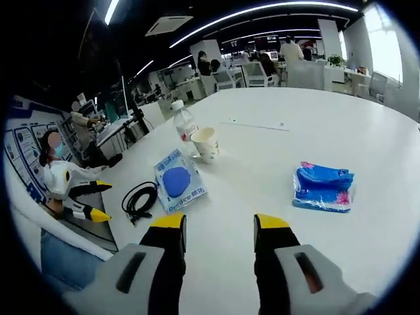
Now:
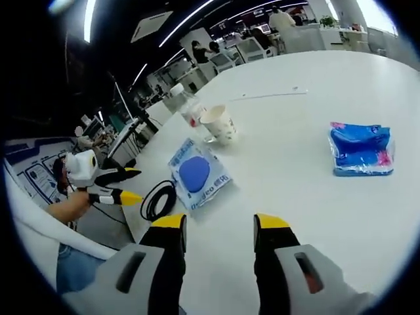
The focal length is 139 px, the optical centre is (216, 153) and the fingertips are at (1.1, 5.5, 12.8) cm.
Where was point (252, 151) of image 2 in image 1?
[228, 173]
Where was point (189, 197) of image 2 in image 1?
[168, 201]
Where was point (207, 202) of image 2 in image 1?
[183, 207]
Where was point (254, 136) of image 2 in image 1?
[233, 160]
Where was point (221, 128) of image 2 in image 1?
[207, 148]
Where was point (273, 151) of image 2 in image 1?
[246, 176]
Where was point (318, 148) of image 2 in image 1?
[284, 181]
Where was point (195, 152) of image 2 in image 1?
[180, 163]
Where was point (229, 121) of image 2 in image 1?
[215, 144]
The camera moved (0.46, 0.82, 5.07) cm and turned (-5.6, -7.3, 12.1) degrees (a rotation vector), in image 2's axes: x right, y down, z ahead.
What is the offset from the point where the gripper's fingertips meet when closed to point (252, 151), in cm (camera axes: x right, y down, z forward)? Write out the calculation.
Same point in image 1: (228, 173)
Lens distortion: small
Without the rotation = (228, 173) rotated by (5.6, 7.3, -12.1) degrees = (248, 155)
Shift in x = 248 − 252 = -4 px, too small to triangulate
Depth ≈ 27.9 cm
Right of the camera ≈ 7.4 cm
Down from the camera ≈ -0.3 cm
Offset = (right, down, depth) − fingertips = (7.4, -0.3, 27.9) − (1.1, 5.5, 12.8) = (6.3, -5.8, 15.1) cm
Would closing now pinch that exact spot? no
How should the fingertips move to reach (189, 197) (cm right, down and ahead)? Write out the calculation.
Same point in image 1: (168, 201)
Lens distortion: small
Without the rotation = (168, 201) rotated by (5.6, 7.3, -12.1) degrees = (197, 192)
Shift in x = 197 − 189 = 8 px, too small to triangulate
Depth ≈ 26.5 cm
Right of the camera ≈ -5.3 cm
Down from the camera ≈ 9.0 cm
Offset = (right, down, depth) − fingertips = (-5.3, 9.0, 26.5) − (1.1, 5.5, 12.8) = (-6.4, 3.5, 13.7) cm
Would closing now pinch that exact spot? no
